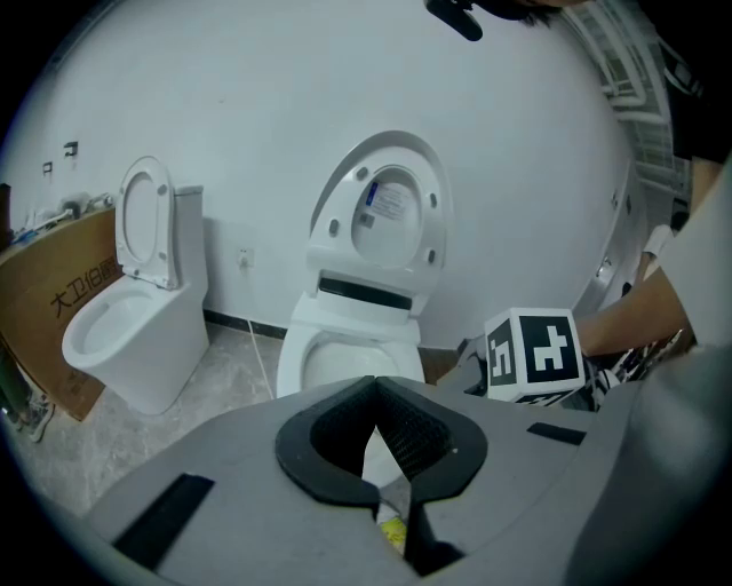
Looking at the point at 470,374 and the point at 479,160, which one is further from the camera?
the point at 479,160

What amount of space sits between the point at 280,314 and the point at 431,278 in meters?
0.699

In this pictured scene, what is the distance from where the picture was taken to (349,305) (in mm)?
503

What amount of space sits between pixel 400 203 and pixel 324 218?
0.258m

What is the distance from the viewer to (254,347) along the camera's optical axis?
30.09 inches

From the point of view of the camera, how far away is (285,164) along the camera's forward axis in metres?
0.486

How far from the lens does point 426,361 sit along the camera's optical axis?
0.937 meters

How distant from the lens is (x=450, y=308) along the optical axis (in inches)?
35.15

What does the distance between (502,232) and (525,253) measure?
25.2 centimetres

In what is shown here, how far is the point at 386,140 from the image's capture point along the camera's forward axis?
43.8 cm

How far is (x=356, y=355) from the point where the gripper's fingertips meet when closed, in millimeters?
520

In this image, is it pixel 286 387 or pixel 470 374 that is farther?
pixel 286 387

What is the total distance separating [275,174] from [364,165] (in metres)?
0.332

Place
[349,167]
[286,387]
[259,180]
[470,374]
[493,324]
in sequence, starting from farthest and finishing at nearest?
[259,180], [349,167], [286,387], [470,374], [493,324]

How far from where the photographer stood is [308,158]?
0.488 m

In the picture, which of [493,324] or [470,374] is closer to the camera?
[493,324]

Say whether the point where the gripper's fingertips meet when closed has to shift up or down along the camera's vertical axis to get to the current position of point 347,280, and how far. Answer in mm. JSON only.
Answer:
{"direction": "up", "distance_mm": 84}

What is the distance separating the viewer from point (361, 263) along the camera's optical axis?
47.0cm

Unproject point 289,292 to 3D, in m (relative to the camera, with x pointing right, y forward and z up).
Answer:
(-0.360, 0.732, -0.006)

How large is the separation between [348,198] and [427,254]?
277 mm

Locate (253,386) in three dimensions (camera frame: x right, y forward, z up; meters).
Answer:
(-0.502, 0.604, -0.409)

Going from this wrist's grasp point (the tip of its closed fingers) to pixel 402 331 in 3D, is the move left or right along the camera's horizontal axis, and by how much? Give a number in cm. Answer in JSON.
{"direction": "right", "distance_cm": 9.5}

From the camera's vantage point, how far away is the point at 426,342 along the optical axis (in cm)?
100.9

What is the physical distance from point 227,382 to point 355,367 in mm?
572

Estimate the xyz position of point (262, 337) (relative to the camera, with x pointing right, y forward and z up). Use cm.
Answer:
(-58.5, 83.4, -25.0)

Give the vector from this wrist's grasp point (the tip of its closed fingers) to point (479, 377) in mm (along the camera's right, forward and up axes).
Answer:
(137, 83, -61)

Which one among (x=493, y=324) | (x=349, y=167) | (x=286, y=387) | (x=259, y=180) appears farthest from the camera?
(x=259, y=180)
